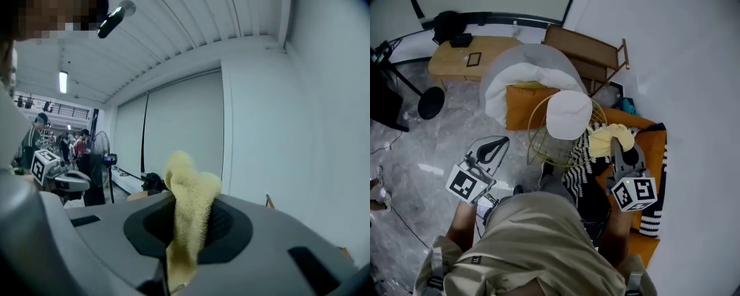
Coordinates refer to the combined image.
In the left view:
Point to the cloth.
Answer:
(190, 192)

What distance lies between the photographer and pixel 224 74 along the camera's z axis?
1112 millimetres

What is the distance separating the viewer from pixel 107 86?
231.4 cm

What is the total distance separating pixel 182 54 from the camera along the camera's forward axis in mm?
1403

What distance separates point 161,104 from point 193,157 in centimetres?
131.2

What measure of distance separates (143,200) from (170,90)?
2.17m

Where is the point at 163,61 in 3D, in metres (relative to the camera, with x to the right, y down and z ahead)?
(-0.492, -1.792, 1.610)

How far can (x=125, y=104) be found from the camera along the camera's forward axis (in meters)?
2.86

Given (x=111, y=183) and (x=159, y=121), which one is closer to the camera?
(x=111, y=183)

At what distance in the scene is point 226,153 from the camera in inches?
43.99

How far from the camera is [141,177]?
2.26 m

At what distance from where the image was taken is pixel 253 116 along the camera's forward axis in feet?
3.12

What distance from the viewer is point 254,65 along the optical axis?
2.893ft

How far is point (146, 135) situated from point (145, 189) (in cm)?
114.3

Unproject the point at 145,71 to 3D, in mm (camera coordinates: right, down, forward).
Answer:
(-975, -1804, 1885)

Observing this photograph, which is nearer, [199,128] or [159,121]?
[199,128]

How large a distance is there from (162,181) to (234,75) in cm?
217.8

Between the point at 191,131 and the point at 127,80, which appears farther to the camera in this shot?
the point at 127,80
